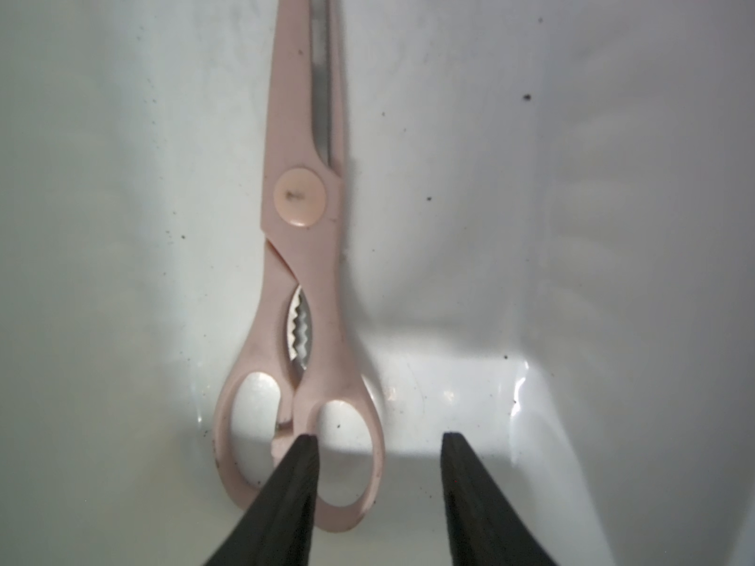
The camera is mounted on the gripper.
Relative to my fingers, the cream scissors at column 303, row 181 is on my left.
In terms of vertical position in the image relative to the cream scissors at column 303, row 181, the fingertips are further down.
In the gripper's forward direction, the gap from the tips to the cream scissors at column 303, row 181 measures 4 centimeters.
